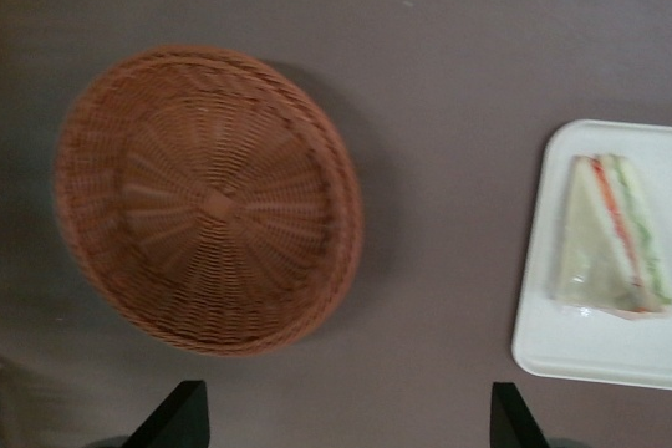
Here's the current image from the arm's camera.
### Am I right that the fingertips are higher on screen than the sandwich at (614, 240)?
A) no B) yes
A

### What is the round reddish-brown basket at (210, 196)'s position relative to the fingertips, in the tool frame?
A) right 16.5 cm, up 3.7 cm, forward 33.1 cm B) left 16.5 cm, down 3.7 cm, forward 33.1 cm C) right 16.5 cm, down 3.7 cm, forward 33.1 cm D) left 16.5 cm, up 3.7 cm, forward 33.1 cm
D

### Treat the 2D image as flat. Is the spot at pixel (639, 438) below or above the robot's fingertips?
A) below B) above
A

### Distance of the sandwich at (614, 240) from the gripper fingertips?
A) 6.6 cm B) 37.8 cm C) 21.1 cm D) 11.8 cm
B

